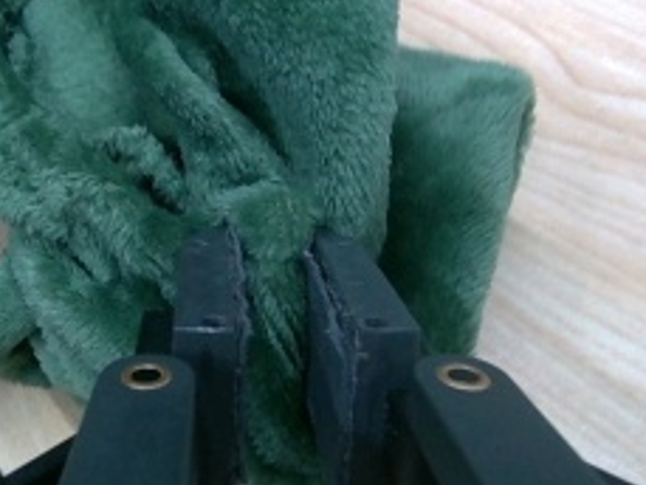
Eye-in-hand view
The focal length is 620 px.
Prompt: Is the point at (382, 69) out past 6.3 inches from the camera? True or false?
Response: False

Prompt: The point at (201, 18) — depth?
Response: Roughly 12.2 centimeters

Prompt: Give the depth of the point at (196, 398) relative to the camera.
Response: Roughly 6.4 centimeters

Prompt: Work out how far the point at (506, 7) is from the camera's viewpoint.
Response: Roughly 21.7 centimeters

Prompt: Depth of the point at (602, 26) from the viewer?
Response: Roughly 20.9 centimeters

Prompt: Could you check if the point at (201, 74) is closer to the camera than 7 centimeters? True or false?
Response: False

